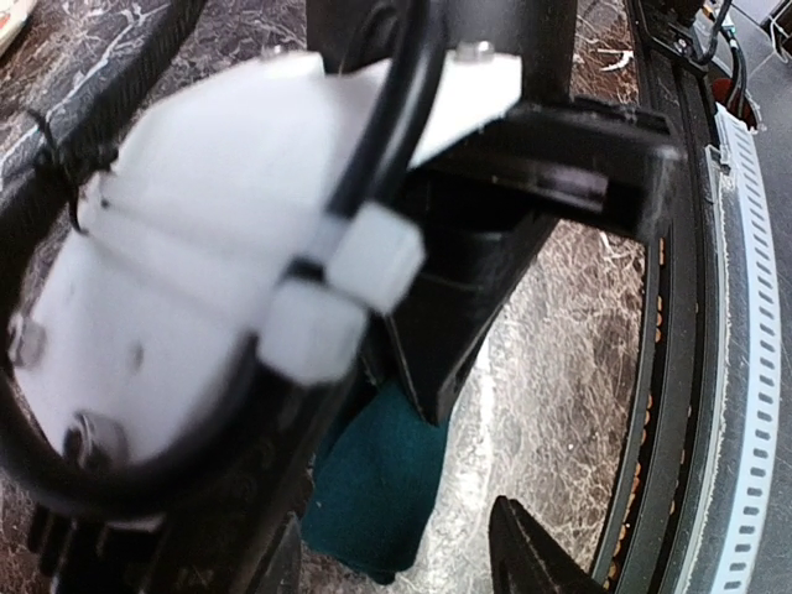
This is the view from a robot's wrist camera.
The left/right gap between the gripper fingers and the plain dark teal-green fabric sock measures 4 millimetres to the left.
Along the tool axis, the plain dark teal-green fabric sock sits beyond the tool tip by 24 millimetres.
